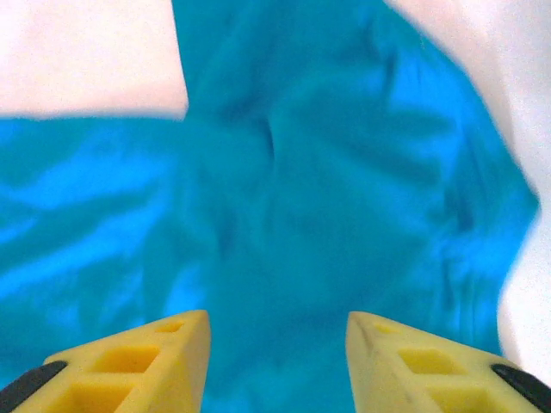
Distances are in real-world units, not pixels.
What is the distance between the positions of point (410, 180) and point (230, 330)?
0.151 meters

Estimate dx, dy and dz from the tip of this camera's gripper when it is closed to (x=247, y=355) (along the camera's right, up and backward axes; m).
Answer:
(-0.019, -0.066, -0.132)

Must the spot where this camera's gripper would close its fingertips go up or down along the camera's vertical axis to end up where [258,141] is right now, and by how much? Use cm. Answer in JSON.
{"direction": "up", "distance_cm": 7.5}

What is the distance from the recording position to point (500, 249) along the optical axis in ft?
0.658

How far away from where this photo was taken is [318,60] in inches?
8.20

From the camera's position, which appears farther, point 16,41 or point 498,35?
point 16,41

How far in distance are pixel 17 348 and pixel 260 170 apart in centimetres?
22.6

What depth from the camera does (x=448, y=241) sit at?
0.204 meters

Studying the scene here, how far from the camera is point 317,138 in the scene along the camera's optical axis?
0.212m

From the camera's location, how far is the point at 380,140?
207 millimetres

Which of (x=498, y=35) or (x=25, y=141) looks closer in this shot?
(x=498, y=35)

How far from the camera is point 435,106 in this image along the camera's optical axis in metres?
0.201

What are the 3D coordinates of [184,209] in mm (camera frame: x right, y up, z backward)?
(-59, -2, -223)

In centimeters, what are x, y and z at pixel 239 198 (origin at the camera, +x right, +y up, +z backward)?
(-2.2, 0.5, -21.8)

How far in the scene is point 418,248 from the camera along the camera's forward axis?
206 mm

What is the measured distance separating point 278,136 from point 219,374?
0.164 meters

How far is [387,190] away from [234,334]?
0.448ft

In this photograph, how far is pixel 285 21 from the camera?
0.210 meters

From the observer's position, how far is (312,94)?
0.689 feet

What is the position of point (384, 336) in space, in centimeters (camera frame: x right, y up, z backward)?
(2.5, -2.9, -7.5)

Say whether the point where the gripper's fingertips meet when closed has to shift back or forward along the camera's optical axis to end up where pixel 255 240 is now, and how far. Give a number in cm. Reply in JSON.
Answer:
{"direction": "forward", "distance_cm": 12.6}

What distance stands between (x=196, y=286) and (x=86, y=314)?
87 millimetres

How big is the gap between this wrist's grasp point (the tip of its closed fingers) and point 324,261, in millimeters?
126

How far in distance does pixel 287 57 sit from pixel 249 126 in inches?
1.92
